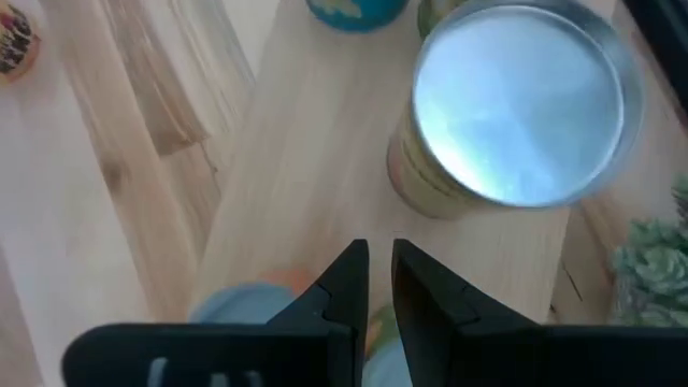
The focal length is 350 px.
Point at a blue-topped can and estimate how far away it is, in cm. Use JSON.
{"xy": [352, 15], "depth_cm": 19.6}
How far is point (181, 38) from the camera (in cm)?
26.7
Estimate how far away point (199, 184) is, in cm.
25.4
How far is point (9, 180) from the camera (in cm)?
26.0
